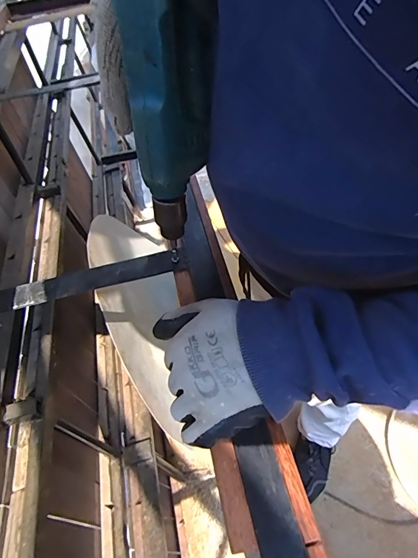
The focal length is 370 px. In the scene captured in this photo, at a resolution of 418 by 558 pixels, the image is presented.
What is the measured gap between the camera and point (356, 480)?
3.241 feet

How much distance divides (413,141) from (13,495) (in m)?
0.61

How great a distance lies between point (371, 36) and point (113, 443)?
0.86m

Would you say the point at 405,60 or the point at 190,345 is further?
the point at 190,345

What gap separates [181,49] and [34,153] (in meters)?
0.92

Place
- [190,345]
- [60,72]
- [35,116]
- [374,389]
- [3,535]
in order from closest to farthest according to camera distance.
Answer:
1. [374,389]
2. [190,345]
3. [3,535]
4. [35,116]
5. [60,72]

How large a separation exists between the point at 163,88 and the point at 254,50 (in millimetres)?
78

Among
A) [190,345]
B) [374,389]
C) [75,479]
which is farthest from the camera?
[75,479]

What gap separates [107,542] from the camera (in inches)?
26.50

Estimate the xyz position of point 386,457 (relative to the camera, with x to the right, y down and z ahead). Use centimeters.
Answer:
(50.0, 50.3, 101.7)

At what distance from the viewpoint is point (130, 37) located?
0.26m

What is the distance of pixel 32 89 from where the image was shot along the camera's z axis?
47.47 inches

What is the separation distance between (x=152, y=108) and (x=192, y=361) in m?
0.19

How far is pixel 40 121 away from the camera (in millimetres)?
1214

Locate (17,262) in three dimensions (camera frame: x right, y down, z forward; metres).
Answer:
(-0.389, -0.031, 0.745)

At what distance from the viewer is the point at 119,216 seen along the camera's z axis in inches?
55.74

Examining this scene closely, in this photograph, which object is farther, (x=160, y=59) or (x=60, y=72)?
(x=60, y=72)

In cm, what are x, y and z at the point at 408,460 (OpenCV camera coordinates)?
(56.3, 51.3, 102.1)

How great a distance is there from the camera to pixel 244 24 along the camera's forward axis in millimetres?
218

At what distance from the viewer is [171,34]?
0.829 feet

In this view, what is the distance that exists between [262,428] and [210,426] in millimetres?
41

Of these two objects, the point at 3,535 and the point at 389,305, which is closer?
the point at 389,305

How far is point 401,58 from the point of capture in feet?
0.47
